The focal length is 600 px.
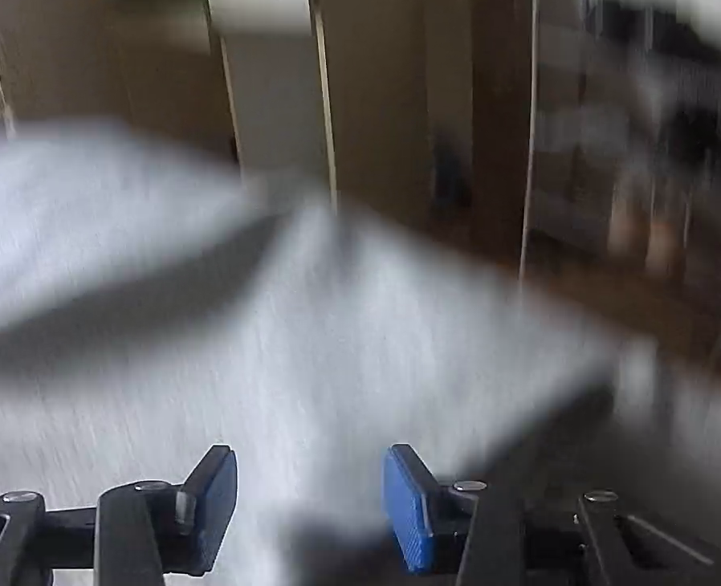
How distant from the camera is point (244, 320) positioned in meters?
0.26

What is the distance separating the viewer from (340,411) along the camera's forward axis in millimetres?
201

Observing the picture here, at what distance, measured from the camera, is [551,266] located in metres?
1.16

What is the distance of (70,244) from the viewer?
0.41 m

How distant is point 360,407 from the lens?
201 mm

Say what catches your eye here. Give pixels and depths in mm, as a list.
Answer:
- cloth [252, 329]: 249 mm

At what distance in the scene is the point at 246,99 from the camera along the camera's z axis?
46.99 inches

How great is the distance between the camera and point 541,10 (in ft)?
3.24

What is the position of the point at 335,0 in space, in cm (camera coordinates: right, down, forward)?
(-3.5, -49.7, 93.1)

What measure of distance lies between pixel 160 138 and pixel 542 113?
3.496ft

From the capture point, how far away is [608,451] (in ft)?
0.78

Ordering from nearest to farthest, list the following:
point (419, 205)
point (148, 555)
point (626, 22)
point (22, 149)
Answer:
point (148, 555) < point (22, 149) < point (626, 22) < point (419, 205)

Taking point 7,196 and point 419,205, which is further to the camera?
point 419,205

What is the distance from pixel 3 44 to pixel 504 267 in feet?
3.45

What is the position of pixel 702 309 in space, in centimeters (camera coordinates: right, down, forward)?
(62.3, 2.3, 96.4)

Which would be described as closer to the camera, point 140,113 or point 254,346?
point 254,346

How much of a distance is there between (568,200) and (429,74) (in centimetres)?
40.5

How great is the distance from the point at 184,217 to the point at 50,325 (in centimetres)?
21.1
